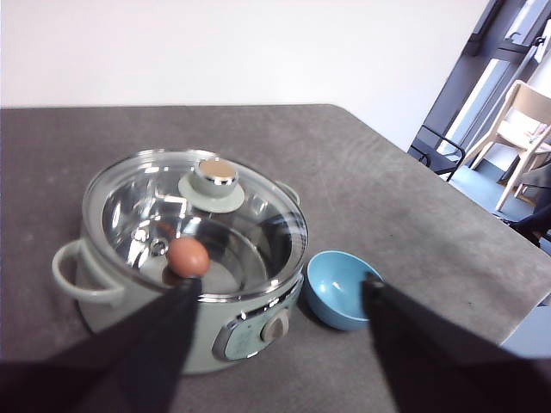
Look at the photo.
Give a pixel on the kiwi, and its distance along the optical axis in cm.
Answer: I'd need a view that shows the kiwi, and this one doesn't.
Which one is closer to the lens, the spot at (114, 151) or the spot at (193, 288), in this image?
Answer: Pretty sure it's the spot at (193, 288).
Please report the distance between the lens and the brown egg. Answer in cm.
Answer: It's roughly 46.8 cm from the lens.
